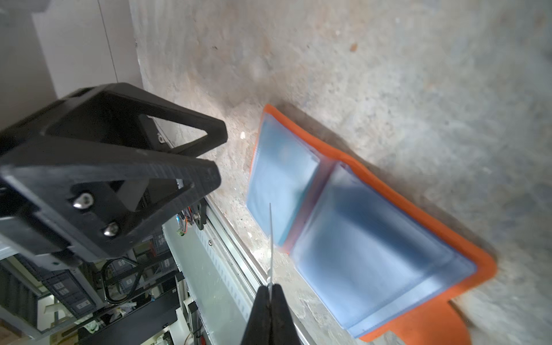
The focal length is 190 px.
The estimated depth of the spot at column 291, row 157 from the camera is 5.1 inches.
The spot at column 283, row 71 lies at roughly 5.3 inches from the camera.
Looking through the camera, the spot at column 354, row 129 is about 4.2 inches away.
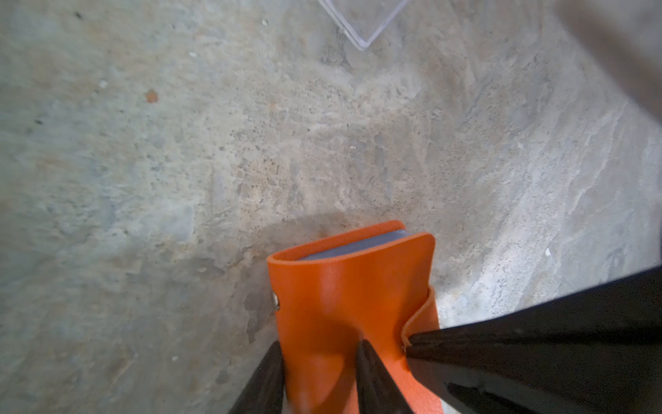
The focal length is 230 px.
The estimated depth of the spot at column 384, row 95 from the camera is 4.2 inches.
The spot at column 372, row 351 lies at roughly 3.3 inches from the camera.
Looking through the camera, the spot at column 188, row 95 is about 3.1 inches away.
